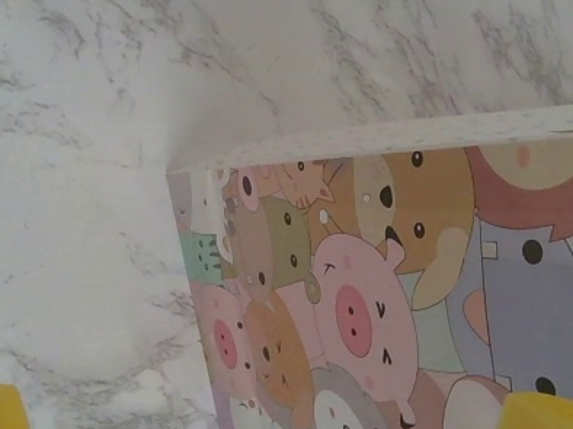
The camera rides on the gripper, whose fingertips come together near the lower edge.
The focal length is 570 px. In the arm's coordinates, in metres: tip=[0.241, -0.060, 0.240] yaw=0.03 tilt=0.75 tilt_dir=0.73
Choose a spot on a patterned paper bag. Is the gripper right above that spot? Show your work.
Patterned paper bag: at (393, 277)
Spot straight below the gripper: (0, 281)
Gap right in the picture ≈ 0.088 m
Gap up in the picture ≈ 0.014 m
Picture right, in the arm's axes = (cos(yaw), sin(yaw)) = (cos(0.03), sin(0.03)) = (1.000, 0.030)
Picture up, in the arm's axes = (-sin(yaw), cos(yaw)) = (-0.030, 1.000)
Move = gap right * picture right + gap up * picture up = 0.088 * (1.000, 0.030) + 0.014 * (-0.030, 1.000) = (0.088, 0.017) m
New position = tip + move = (0.241, -0.060) + (0.088, 0.017) = (0.329, -0.043) m
Length of the move = sqrt(0.088^2 + 0.017^2) = 0.090 m
Lined up (within 0.02 m)? 0.090 >= 0.02, so no
